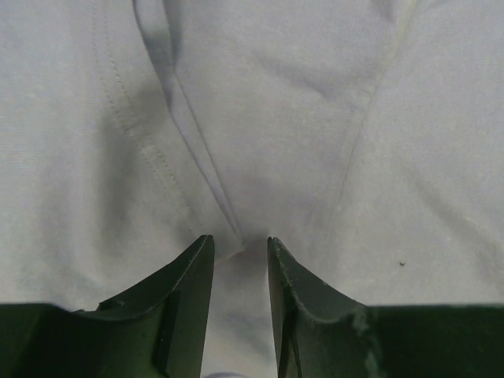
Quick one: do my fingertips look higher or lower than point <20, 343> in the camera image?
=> In the camera image, the fingertips appear higher than point <20, 343>.
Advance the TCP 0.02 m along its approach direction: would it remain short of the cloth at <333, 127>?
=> Yes.
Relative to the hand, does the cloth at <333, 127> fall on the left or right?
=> From what I can see, right.
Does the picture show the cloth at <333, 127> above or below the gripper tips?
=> In the picture, the cloth at <333, 127> is above the gripper tips.
